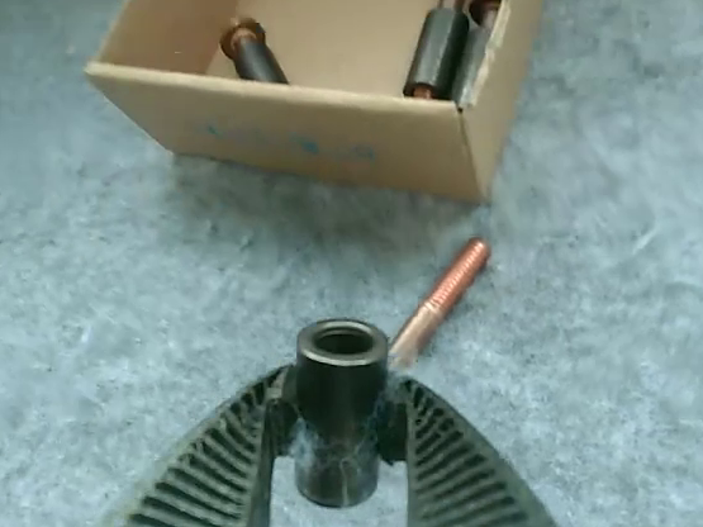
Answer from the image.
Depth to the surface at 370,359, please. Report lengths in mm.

108

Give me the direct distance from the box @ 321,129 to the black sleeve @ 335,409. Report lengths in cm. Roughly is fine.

11

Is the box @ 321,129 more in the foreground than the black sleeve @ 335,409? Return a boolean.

false

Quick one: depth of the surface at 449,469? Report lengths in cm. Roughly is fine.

9

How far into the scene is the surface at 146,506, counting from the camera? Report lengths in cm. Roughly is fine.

9

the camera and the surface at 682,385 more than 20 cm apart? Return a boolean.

false

